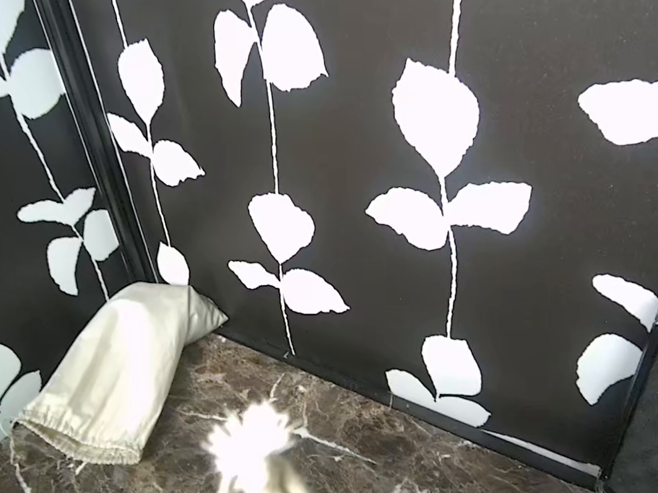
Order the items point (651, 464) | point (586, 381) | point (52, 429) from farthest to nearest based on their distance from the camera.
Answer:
point (52, 429) > point (586, 381) > point (651, 464)

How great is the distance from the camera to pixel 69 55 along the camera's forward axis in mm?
649

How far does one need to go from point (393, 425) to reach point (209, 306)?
1.100ft

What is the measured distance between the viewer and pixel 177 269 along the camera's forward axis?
802mm

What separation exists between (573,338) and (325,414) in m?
0.307

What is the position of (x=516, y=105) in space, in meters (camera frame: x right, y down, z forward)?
(0.158, -0.111, 0.423)

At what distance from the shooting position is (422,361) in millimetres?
623

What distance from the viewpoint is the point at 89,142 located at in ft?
2.329

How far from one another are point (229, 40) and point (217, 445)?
45.1 centimetres

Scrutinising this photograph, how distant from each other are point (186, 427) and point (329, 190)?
34.6 centimetres

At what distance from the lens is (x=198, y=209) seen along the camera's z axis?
701 mm

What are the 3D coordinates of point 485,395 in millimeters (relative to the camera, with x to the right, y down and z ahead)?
(192, 173, 600)

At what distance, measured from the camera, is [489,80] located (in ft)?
1.395

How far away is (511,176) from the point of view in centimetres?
45.5

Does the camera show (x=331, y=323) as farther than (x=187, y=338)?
No

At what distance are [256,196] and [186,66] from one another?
0.547 ft

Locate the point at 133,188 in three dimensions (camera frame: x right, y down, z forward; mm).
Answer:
(-307, -83, 754)

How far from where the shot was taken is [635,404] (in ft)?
1.475

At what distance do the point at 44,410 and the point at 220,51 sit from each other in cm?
45.2

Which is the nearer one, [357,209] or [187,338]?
[357,209]

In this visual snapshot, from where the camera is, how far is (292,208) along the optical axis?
0.608m

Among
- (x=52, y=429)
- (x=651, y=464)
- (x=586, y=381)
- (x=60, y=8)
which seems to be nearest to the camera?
(x=651, y=464)

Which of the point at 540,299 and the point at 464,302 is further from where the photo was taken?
the point at 464,302
